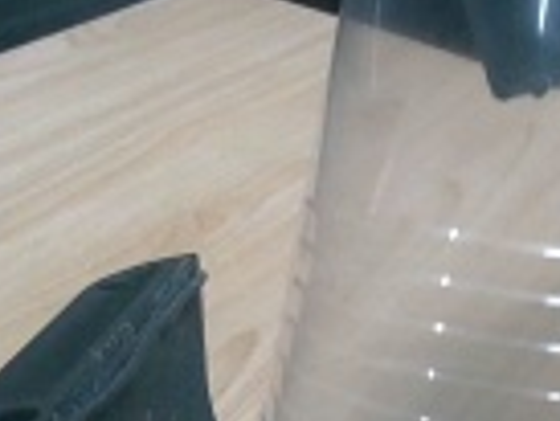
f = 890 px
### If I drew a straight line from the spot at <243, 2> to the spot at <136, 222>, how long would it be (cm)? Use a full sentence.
The Euclidean distance from the spot at <243, 2> to the spot at <136, 222> measures 22.7 centimetres.

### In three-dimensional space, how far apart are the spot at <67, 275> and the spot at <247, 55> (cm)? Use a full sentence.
The estimated distance from the spot at <247, 55> to the spot at <67, 275> is 19.1 centimetres.

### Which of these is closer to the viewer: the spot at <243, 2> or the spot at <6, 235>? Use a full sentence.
The spot at <243, 2> and the spot at <6, 235> differ in depth, and the closer of them is the spot at <6, 235>.

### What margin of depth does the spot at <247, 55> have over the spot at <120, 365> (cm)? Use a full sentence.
The spot at <247, 55> is farther from the camera than the spot at <120, 365> by 39.6 centimetres.

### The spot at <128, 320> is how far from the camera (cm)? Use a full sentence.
The spot at <128, 320> is at a depth of 8.6 centimetres.

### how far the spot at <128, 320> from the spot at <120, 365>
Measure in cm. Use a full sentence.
The distance separating the spot at <128, 320> and the spot at <120, 365> is roughly 0.7 centimetres.

